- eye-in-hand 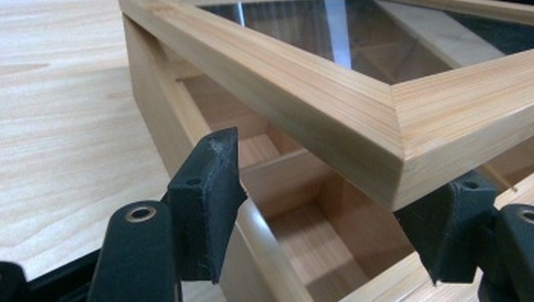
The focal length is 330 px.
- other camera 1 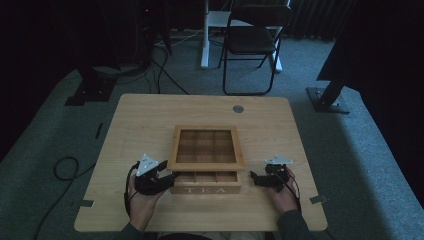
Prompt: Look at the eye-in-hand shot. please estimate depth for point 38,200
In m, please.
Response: 0.204 m

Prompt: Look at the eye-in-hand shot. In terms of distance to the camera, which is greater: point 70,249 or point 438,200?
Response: Point 70,249

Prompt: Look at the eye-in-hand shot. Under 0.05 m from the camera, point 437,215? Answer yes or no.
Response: No

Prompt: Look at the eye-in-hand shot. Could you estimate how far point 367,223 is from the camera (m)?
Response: 0.184 m

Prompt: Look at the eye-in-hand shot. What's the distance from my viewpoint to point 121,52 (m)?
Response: 0.311 m

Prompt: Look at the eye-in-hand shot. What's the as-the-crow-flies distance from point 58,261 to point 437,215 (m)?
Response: 0.191 m

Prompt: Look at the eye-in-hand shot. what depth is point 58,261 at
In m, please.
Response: 0.184 m

